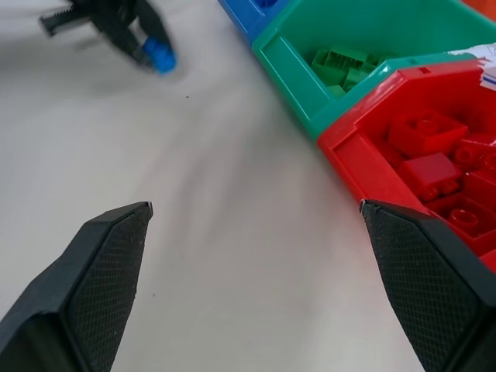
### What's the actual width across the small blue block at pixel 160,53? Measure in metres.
That'd be about 0.019 m.

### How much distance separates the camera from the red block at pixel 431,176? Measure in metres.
Close to 0.175 m.

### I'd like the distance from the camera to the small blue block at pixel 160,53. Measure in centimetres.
Estimated at 25.8 cm.

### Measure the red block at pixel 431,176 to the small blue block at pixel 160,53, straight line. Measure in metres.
roughly 0.224 m

